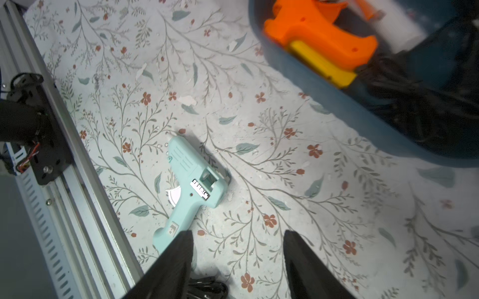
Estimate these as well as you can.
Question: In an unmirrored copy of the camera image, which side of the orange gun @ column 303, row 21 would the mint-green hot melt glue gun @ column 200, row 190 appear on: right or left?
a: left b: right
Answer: a

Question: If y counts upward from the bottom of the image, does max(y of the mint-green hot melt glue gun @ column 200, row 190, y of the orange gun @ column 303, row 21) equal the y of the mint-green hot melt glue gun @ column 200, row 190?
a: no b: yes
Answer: a

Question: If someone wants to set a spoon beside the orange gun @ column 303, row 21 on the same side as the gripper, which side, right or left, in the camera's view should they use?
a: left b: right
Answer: a

